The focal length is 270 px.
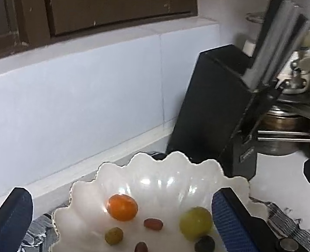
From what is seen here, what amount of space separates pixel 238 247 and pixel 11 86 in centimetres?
33.9

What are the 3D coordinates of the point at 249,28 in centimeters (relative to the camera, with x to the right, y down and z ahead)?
(20.3, -19.9, 50.7)

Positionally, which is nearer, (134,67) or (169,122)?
(134,67)

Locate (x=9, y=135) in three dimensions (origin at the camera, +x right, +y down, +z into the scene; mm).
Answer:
(-210, 15, 346)

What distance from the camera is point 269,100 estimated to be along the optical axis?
33.8cm

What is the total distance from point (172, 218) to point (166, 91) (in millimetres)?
250

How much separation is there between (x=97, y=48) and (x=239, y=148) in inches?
10.81

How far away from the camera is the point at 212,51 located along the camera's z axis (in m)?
0.40

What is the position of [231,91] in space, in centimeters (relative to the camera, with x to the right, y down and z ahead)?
(10.9, -4.7, 36.6)

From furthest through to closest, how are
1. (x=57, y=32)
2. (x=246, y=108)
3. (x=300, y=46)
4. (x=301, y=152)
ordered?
(x=301, y=152), (x=300, y=46), (x=57, y=32), (x=246, y=108)

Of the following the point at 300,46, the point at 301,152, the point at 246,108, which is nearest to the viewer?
the point at 246,108

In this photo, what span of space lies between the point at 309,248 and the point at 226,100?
0.27 m

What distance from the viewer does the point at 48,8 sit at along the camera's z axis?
1.244ft

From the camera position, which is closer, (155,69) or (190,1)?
(155,69)

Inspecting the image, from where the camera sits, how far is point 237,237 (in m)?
0.09

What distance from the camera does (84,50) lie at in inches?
15.08

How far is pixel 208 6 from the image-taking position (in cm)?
57.4

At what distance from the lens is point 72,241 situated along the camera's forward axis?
0.33 meters

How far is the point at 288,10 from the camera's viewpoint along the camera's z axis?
26.0 cm

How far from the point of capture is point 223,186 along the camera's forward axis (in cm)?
40.2

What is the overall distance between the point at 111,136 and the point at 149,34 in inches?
7.79

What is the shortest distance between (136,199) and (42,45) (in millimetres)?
299

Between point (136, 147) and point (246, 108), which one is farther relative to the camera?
point (136, 147)
